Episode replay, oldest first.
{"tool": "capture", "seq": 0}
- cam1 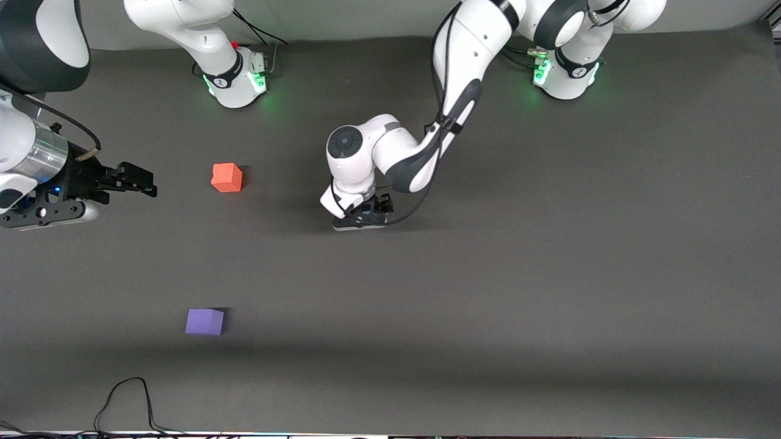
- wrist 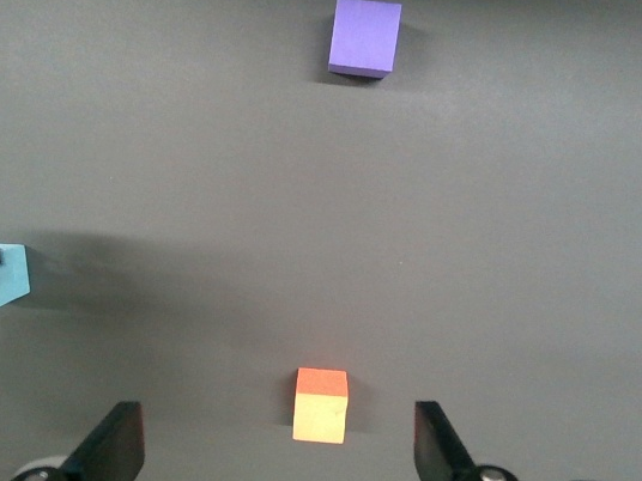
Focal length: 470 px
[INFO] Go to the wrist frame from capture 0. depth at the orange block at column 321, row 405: 53 centimeters.
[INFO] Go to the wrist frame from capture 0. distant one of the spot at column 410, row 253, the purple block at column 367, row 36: The spot at column 410, row 253.
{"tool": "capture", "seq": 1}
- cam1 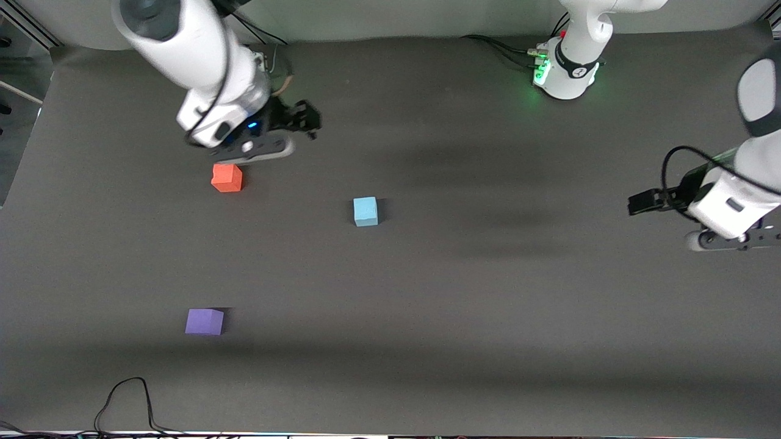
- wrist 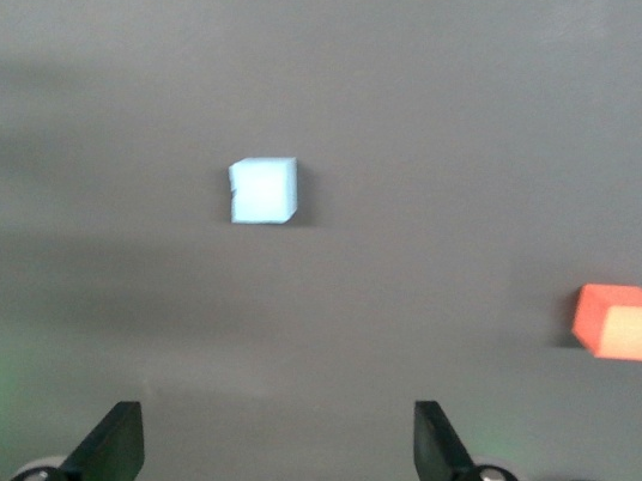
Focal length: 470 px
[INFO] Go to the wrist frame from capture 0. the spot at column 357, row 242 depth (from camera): 55 centimeters.
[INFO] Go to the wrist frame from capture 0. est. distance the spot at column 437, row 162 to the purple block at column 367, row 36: 16 centimeters.
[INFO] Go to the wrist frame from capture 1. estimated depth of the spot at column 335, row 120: 52 centimeters.
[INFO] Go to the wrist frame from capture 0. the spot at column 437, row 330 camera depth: 57 centimeters.
